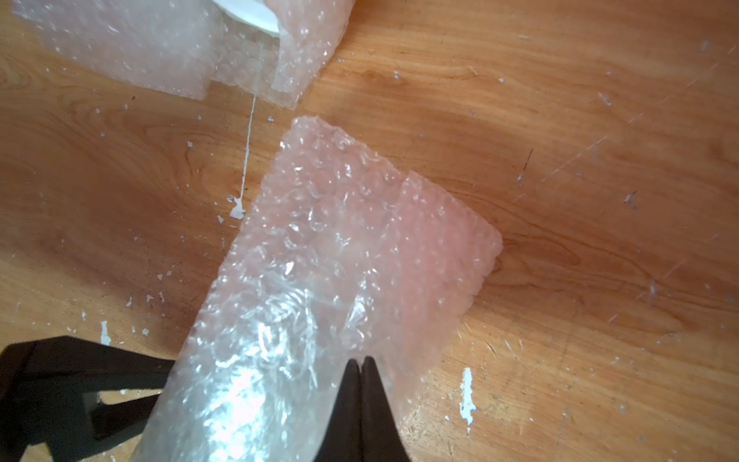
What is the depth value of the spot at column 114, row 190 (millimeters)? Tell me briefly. Roughly 193 mm from the viewpoint.
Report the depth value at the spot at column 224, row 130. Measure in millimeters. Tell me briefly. Estimated at 175 mm.
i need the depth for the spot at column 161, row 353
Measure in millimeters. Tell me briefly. Depth: 182 mm.
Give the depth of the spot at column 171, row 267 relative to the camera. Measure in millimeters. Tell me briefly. It's about 182 mm away.
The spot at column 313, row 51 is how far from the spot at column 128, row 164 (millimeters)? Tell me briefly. Roughly 162 mm.
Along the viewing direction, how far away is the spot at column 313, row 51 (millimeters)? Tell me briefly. 139 mm.
